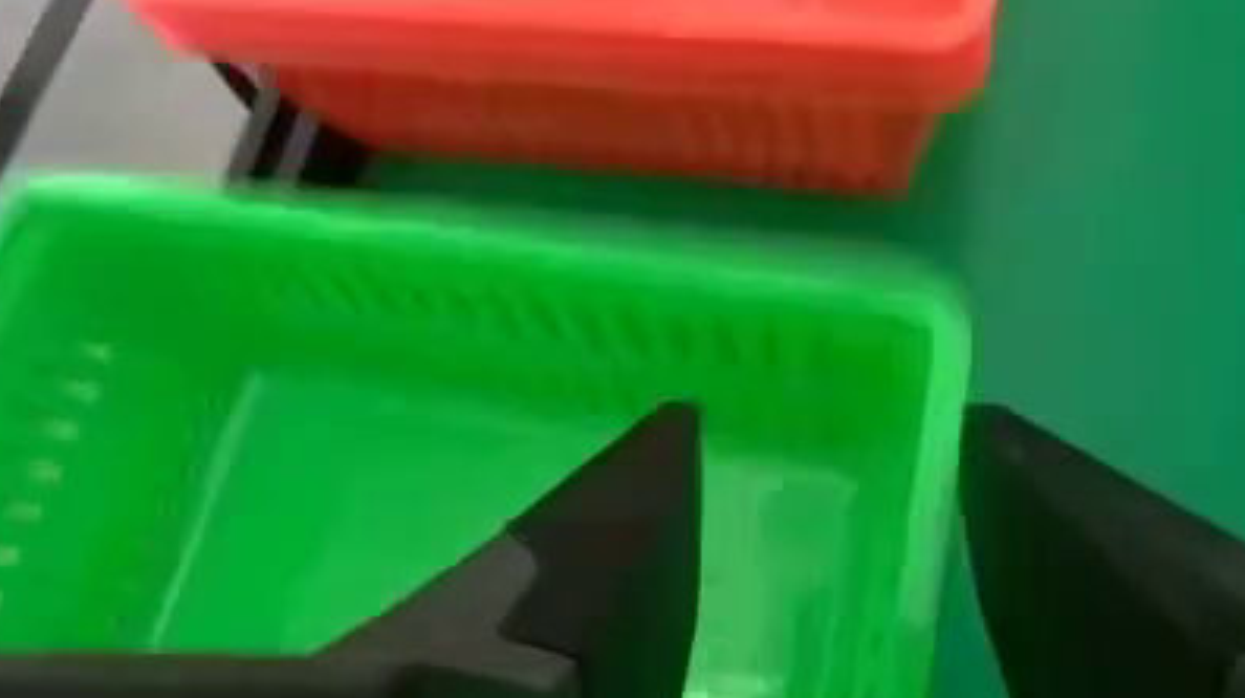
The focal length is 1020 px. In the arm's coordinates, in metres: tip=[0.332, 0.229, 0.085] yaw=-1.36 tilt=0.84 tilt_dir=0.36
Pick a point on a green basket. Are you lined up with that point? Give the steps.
Green basket: pixel (240, 397)
Going straight down, the gripper lands at: (871, 592)
Offset right in the image: about -0.123 m
Offset up in the image: about 0.041 m
Image right, in the arm's axes = (cos(yaw), sin(yaw)) = (cos(-1.36), sin(-1.36)) = (0.209, -0.978)
Image up, in the arm's axes = (-sin(yaw), cos(yaw)) = (0.978, 0.209)
Move = offset right * image right + offset up * image up = -0.123 * (0.209, -0.978) + 0.041 * (0.978, 0.209) = (0.014, 0.129) m
Target = tip + move = (0.332, 0.229) + (0.014, 0.129) = (0.346, 0.358) m
Length of the move = sqrt(0.014^2 + 0.129^2) = 0.130 m
Lined up (within 0.02 m)? 0.130 >= 0.02, so no
